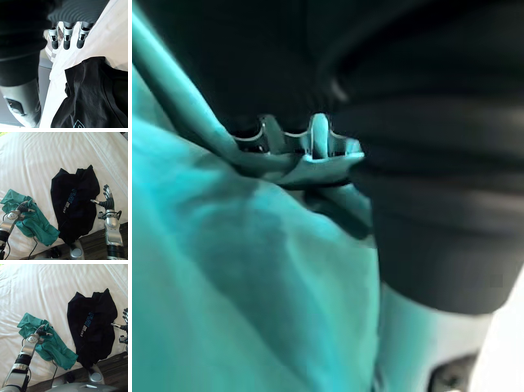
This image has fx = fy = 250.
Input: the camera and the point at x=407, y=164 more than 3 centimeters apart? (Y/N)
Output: Y.
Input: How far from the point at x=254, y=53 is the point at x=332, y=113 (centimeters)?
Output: 2.6 centimeters.
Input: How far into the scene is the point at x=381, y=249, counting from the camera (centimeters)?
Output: 7.3 centimeters.
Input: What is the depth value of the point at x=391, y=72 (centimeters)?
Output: 5.7 centimeters.
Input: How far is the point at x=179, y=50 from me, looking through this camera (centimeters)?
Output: 7.1 centimeters.
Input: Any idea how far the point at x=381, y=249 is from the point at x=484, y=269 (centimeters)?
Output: 2.5 centimeters.
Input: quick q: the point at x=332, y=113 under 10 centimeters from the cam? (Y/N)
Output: Y.
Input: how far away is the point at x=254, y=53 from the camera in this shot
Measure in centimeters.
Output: 6.7 centimeters.
